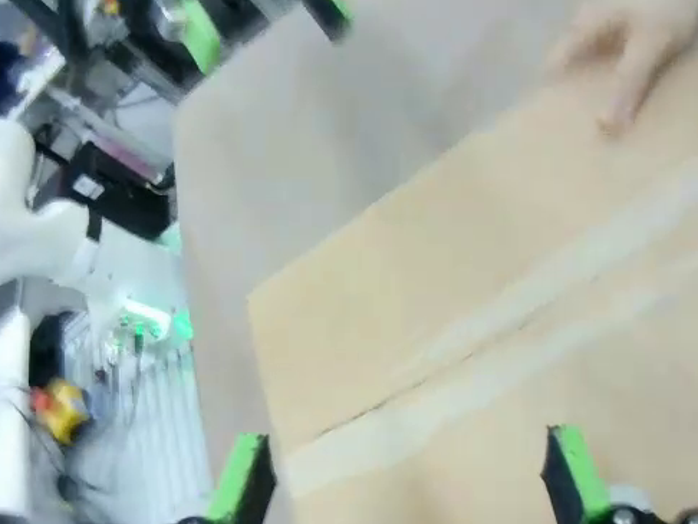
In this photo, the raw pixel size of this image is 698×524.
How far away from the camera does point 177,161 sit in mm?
703

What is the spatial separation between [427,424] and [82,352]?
861mm

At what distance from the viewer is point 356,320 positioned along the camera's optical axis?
304 mm

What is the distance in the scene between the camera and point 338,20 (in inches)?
11.73

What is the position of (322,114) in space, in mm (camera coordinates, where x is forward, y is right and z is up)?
(566, -31, 166)

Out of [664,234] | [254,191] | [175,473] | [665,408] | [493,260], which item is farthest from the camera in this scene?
[175,473]

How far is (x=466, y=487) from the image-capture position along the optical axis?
230 mm

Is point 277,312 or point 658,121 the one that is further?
point 277,312

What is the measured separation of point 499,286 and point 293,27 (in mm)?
568

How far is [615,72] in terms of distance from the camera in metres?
0.265

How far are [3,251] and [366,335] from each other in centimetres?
49.9

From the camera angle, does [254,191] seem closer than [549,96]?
No

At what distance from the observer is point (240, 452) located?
12.6cm

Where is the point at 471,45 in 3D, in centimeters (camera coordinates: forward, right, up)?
(48.8, 12.2, 22.3)

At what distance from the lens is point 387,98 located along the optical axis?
520 mm

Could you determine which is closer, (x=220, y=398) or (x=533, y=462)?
(x=533, y=462)

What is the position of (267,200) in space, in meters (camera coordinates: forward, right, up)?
(0.554, -0.088, 0.067)

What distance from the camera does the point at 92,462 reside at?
2.501 feet

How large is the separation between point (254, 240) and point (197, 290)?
9.0cm

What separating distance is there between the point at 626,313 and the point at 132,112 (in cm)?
227.6

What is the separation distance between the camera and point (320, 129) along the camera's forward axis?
556 mm

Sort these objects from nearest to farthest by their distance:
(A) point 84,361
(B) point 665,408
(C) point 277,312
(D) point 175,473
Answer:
(B) point 665,408 < (C) point 277,312 < (D) point 175,473 < (A) point 84,361

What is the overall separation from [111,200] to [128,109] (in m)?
0.407
